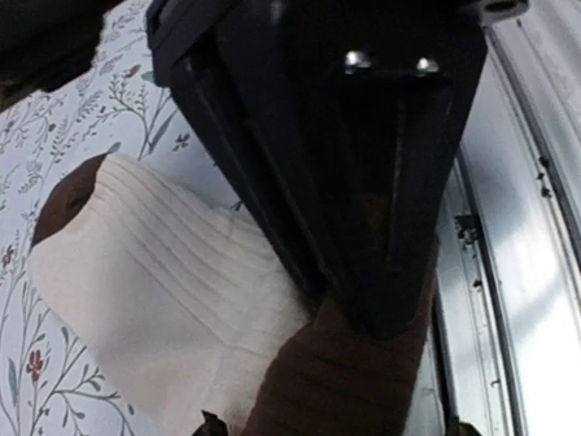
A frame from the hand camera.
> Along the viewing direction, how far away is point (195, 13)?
Roughly 90 mm from the viewpoint.
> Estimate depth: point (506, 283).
116 mm or so.
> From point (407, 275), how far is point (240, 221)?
That's roughly 82 mm.
